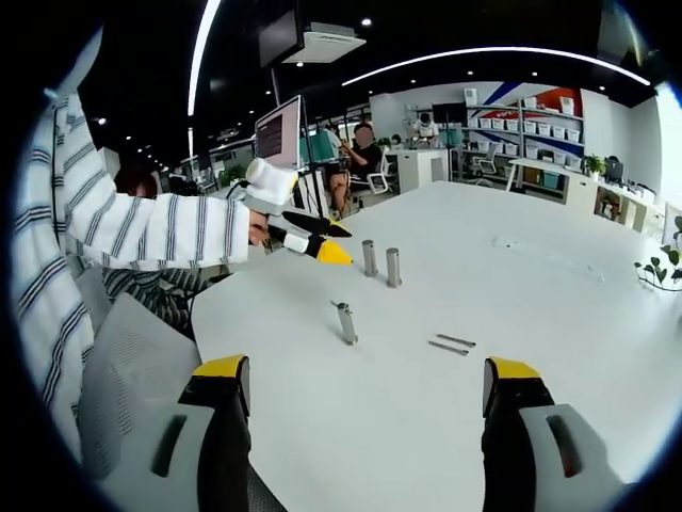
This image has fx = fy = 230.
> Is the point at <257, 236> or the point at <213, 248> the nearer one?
the point at <213, 248>
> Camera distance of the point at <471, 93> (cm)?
349.4 centimeters
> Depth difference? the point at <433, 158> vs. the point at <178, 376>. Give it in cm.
303.7 centimeters
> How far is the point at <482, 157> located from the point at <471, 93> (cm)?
157.8 centimeters
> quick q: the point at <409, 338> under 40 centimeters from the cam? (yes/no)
yes
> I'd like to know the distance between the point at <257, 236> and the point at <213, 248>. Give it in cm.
7.1 centimeters
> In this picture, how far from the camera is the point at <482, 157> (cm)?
393.7 centimeters
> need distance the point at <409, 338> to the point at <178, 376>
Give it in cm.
33.2 centimeters
